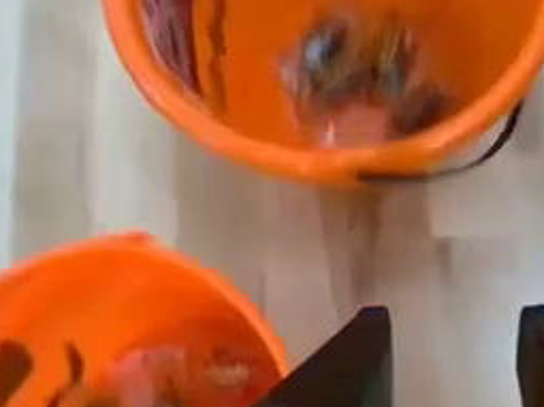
From the viewpoint of this photo, the orange bucket @ x=73, y=384 is 13.6 inches away.
The distance from the camera to pixel x=112, y=363 is 13.9 inches.
The distance of the orange bucket @ x=73, y=384 from pixel x=355, y=154 is about 7.9 inches.
When pixel x=246, y=216 and pixel x=11, y=318 are compared by distance to the camera, the closer is pixel x=11, y=318.
Depth comparison of pixel x=485, y=109 and pixel x=7, y=254: the farther is pixel x=7, y=254.
Pixel x=355, y=154 sits 8.6 inches from the camera.
